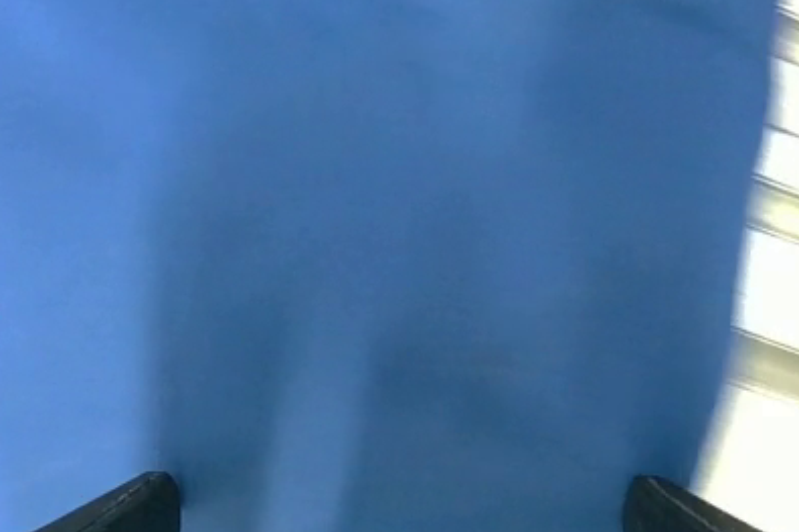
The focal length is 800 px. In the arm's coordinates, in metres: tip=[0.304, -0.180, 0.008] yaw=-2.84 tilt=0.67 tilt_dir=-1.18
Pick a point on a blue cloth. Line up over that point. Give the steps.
Blue cloth: at (328, 211)
Where the gripper would land: (388, 475)
Offset right in the picture ≈ -0.011 m
Offset up in the picture ≈ 0.049 m
Picture right, in the arm's axes = (cos(yaw), sin(yaw)) = (cos(-2.84), sin(-2.84)) = (-0.955, -0.297)
Picture up, in the arm's axes = (-sin(yaw), cos(yaw)) = (0.297, -0.955)
Move = offset right × picture right + offset up × picture up = -0.011 × (-0.955, -0.297) + 0.049 × (0.297, -0.955) = (0.025, -0.044) m
New position = tip + move = (0.304, -0.180) + (0.025, -0.044) = (0.329, -0.224) m
Length of the move = √(0.025² + (-0.044)²) = 0.051 m
Lined up already (within 0.02 m)? 0.051 ≥ 0.02, so no
